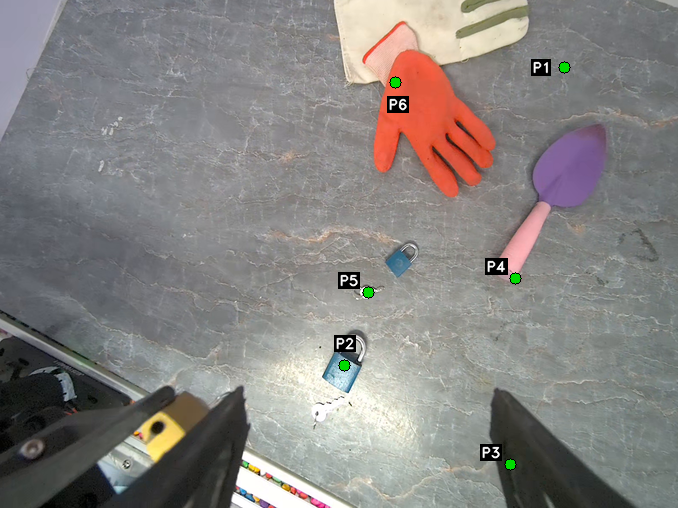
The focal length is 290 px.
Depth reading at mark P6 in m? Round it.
0.35 m
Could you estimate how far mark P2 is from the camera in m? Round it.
0.35 m
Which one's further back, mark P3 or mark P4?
Mark P4
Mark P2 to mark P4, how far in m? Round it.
0.23 m
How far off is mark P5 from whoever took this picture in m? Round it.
0.36 m
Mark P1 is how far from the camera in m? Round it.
0.34 m
